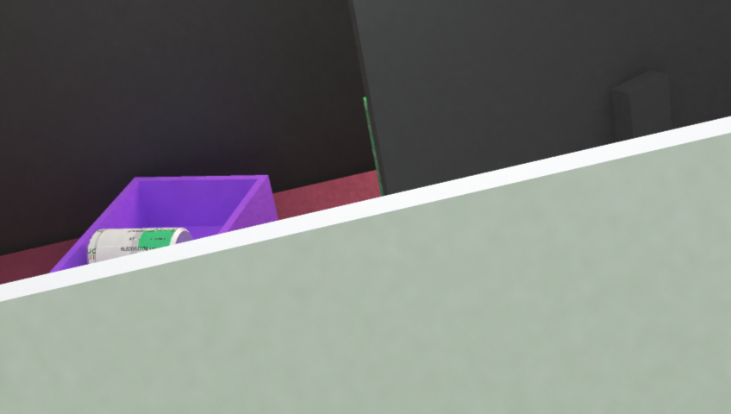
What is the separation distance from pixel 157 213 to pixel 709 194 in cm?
115.9

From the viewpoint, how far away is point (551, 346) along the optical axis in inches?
32.67

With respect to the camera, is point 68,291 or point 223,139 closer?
point 68,291

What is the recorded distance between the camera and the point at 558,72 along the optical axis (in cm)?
129.1

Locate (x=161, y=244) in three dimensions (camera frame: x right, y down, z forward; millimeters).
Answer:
(-248, 46, 1625)

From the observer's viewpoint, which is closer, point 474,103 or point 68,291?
point 68,291

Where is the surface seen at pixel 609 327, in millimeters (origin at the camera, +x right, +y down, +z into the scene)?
(152, 75, 831)

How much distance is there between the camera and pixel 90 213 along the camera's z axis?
1.873m

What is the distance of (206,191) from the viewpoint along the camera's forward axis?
180.6cm

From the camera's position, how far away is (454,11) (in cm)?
119.3

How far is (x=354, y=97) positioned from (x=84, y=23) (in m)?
0.381

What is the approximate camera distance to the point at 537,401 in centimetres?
84.7

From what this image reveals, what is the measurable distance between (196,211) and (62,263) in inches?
9.26

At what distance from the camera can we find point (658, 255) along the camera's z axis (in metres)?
0.814

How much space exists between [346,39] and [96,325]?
1102mm

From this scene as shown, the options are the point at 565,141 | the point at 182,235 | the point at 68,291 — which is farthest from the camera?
the point at 182,235

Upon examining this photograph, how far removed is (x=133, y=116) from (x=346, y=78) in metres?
0.297

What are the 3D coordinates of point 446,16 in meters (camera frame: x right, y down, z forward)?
(0.073, -0.169, 1.189)

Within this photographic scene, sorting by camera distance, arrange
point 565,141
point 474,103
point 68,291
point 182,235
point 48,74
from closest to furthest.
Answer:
point 68,291 < point 474,103 < point 565,141 < point 182,235 < point 48,74

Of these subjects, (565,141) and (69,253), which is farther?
(69,253)

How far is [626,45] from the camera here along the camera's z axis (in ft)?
4.382

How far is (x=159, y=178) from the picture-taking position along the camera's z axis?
5.985 ft

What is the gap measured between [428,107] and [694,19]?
350 millimetres
